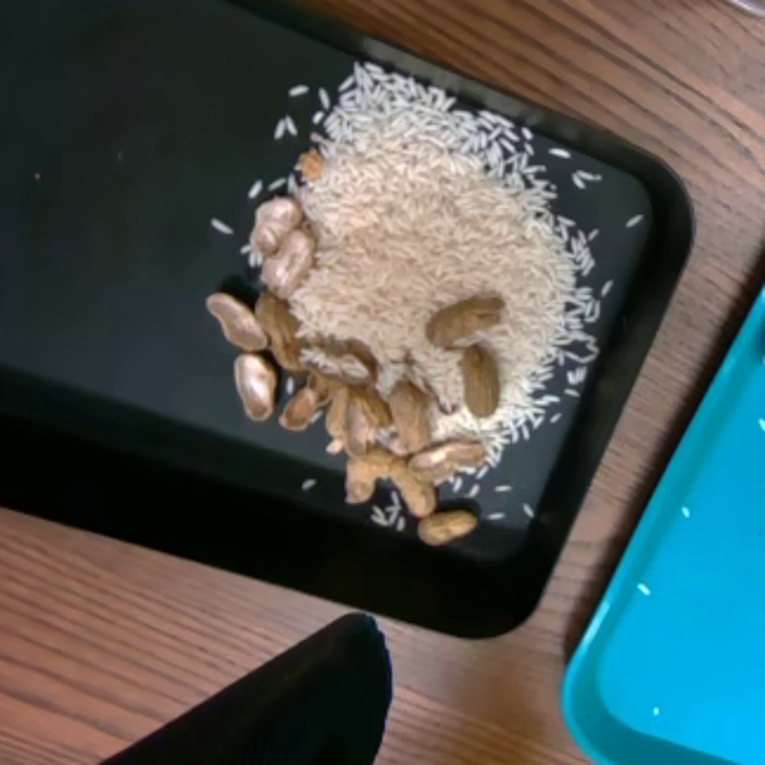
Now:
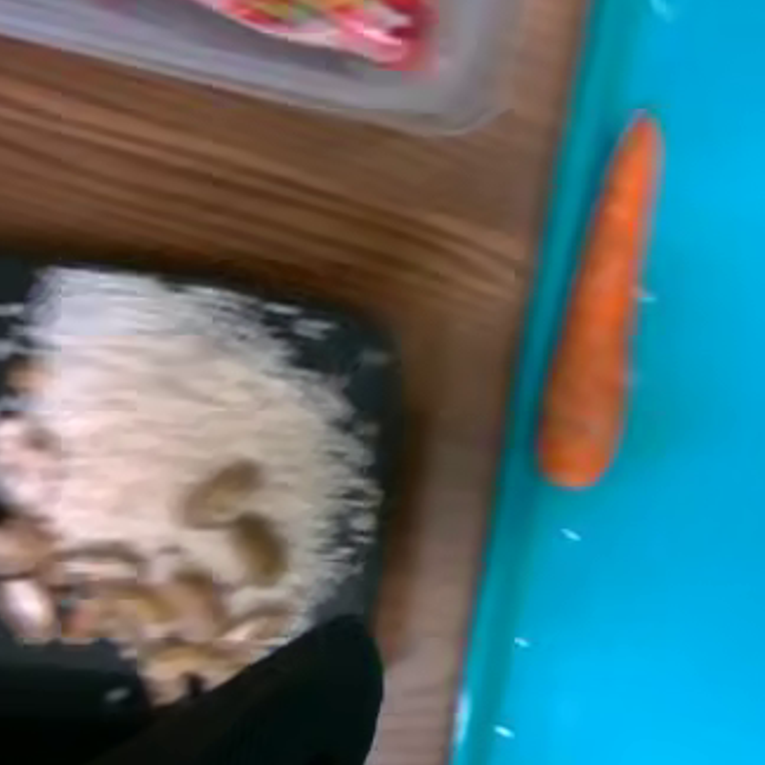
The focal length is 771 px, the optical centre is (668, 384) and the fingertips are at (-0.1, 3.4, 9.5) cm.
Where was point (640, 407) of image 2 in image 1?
out of view
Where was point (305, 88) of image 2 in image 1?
out of view
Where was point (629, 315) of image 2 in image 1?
out of view
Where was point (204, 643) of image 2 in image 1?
[405, 455]
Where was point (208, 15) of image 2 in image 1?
out of view
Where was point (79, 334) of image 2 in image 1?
[369, 132]
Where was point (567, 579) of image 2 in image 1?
[748, 464]
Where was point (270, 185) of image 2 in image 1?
[581, 27]
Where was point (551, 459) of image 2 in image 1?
out of view
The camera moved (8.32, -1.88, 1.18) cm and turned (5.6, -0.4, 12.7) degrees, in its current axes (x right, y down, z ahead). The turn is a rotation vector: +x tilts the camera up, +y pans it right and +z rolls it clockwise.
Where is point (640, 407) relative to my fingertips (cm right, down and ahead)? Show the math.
In image 1: out of view, so can't triangulate
Depth by eye: about 28.7 cm
Right of the camera = (x - centre x) * depth / focal length = (640 - 668) * 28.7 / 771 = -1.0 cm
Down from the camera = (y - centre y) * depth / focal length = (407 - 384) * 28.7 / 771 = 0.9 cm
From the fingertips = (right, down, depth) - fingertips = (-1.0, 0.9, 28.7) - (-0.1, 3.4, 9.5) = (-0.9, -2.5, 19.2) cm
Is that point where the fingertips would close? no
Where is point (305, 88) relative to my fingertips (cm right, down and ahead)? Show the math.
In image 1: out of view, so can't triangulate
Depth by eye: about 24.3 cm
Right of the camera: about -11.6 cm
Down from the camera: about -9.4 cm
From the fingertips = (right, down, depth) - fingertips = (-11.6, -9.4, 24.3) - (-0.1, 3.4, 9.5) = (-11.5, -12.8, 14.8) cm
Is that point where the fingertips would close? no
